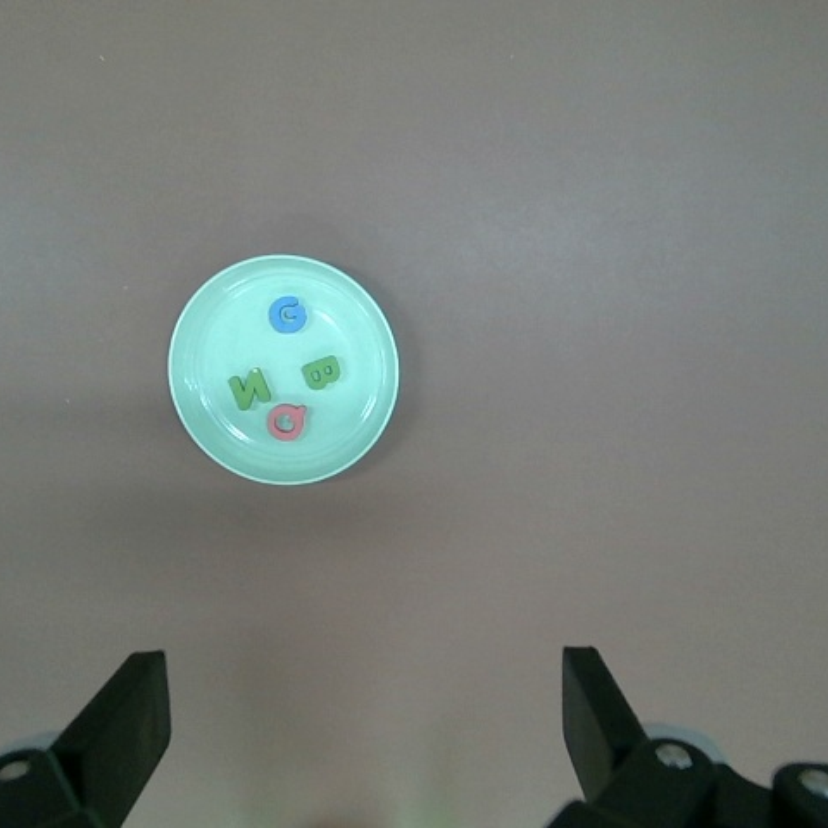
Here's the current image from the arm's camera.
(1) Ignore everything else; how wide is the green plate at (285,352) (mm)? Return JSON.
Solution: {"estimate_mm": 196}
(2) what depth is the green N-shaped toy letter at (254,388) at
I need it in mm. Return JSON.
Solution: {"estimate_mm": 593}
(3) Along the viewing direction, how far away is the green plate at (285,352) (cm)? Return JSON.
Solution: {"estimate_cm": 59.2}
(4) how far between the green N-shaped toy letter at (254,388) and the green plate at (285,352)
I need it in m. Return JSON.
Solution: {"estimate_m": 0.042}
